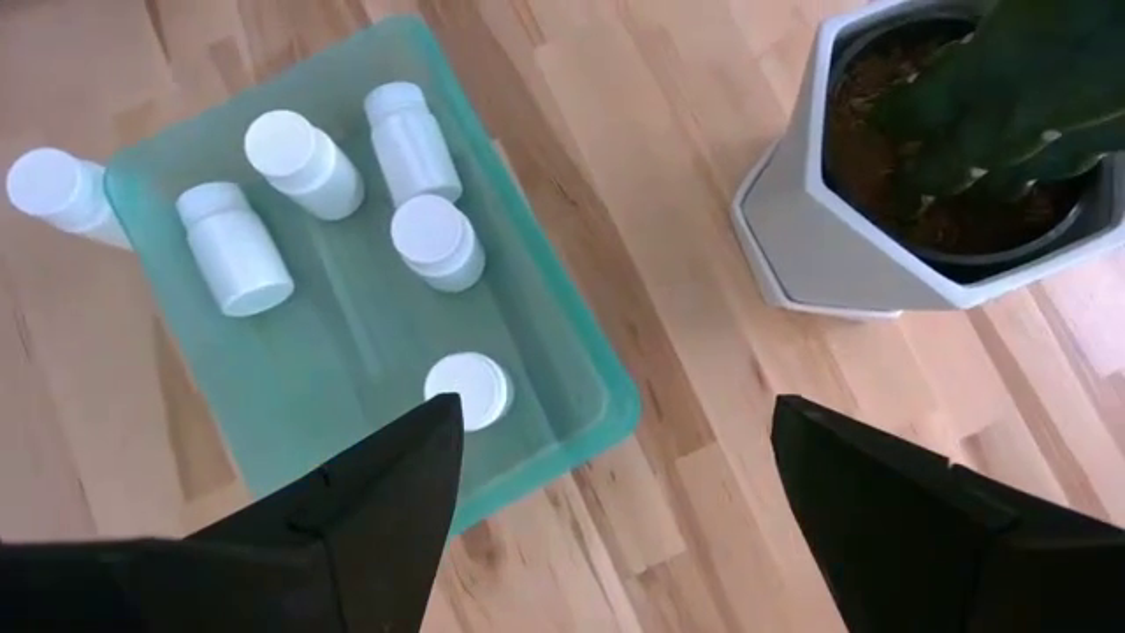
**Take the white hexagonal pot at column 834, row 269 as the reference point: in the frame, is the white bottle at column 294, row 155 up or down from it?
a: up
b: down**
a

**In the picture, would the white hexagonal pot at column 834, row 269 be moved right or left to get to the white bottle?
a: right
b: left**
b

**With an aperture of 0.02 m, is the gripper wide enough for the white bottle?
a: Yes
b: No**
b

